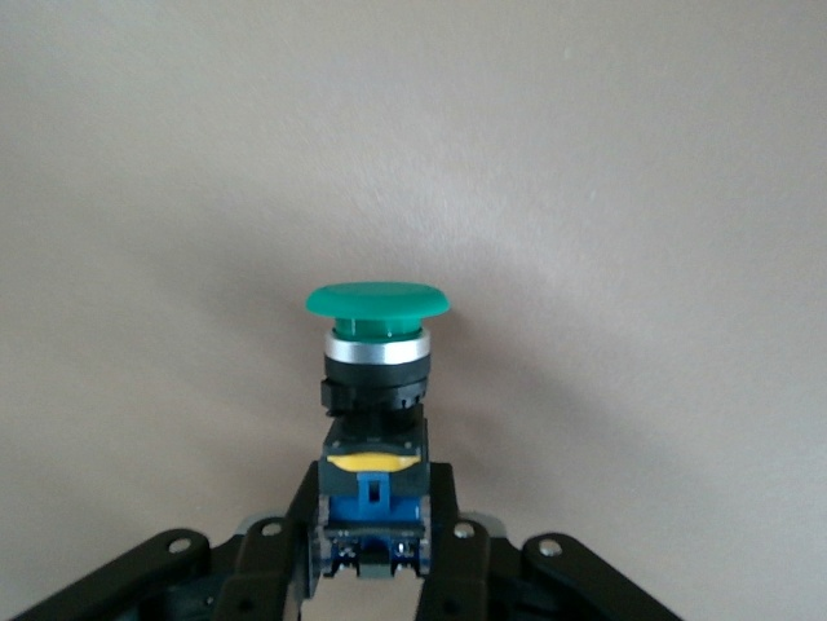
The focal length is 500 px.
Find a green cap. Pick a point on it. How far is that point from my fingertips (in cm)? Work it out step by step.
Where the fingertips would meet: pixel (383, 494), depth ≈ 16.4 cm
Green cap: pixel (379, 302), depth ≈ 12.6 cm
Ahead = object depth − fingertip depth = 12.6 − 16.4 = -3.8 cm
Right of the fingertips ≈ 0.1 cm
Down from the fingertips ≈ -6.2 cm
Total distance = √(ahead² + right² + down²) = √((-3.8)² + 0.1² + (-6.2)²) = 7.3 cm
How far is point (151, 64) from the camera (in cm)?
19.0
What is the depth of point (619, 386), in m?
0.194
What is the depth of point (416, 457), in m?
0.126
